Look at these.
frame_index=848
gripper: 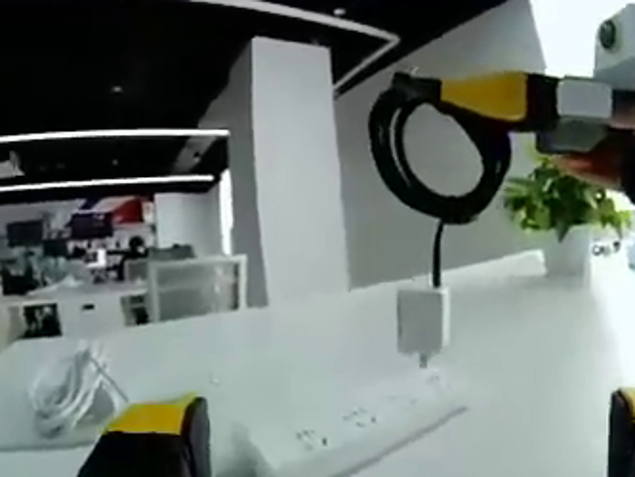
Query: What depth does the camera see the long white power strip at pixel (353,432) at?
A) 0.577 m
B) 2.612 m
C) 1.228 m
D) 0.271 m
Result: D) 0.271 m
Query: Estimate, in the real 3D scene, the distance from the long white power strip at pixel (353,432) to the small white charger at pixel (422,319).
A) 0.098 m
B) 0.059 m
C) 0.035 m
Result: A) 0.098 m
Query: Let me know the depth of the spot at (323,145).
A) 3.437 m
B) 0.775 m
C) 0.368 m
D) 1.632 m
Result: A) 3.437 m
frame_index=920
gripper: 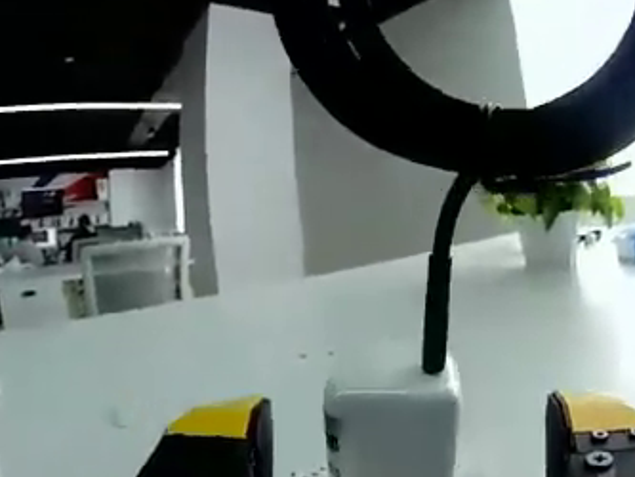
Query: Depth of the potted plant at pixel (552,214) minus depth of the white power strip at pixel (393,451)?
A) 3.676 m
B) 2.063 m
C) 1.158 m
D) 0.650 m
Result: D) 0.650 m
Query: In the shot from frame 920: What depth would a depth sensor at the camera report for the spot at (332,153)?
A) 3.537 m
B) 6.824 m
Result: A) 3.537 m
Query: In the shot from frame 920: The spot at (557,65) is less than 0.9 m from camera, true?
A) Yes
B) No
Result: B) No
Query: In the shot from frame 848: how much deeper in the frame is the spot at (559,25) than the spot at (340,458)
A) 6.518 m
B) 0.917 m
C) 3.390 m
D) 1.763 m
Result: D) 1.763 m
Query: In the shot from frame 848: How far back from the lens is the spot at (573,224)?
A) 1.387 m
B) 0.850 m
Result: B) 0.850 m
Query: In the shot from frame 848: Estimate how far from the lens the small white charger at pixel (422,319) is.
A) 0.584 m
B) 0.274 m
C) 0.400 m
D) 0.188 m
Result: B) 0.274 m
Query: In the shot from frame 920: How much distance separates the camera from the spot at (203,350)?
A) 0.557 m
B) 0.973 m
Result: A) 0.557 m
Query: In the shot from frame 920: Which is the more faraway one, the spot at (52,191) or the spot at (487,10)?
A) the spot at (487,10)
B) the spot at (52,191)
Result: B) the spot at (52,191)
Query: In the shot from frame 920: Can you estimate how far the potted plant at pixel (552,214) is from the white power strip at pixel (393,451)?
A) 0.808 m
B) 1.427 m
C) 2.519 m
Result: A) 0.808 m
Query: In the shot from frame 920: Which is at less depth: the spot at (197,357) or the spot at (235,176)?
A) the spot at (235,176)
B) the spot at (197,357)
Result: B) the spot at (197,357)
